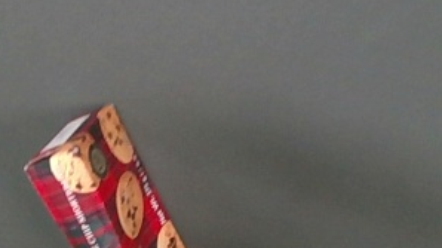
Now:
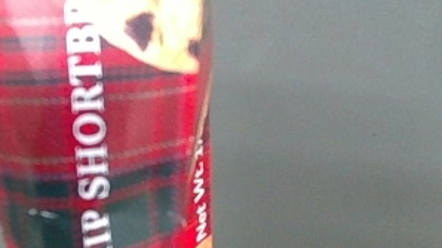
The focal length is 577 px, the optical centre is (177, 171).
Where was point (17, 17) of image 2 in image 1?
moved
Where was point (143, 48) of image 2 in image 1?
moved
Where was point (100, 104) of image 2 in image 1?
moved
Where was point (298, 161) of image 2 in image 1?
[398, 172]
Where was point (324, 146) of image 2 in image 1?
[436, 162]
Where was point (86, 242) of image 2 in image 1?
moved
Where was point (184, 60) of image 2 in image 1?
moved
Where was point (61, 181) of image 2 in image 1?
moved
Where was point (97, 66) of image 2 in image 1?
moved
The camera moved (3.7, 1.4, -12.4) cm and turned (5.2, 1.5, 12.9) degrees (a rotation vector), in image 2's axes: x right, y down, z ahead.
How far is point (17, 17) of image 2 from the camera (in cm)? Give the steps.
Match in image 1: it moved, so can't triangulate
Depth: about 7.6 cm
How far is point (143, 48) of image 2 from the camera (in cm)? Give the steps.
Match in image 1: it moved, so can't triangulate
Depth: about 8.2 cm
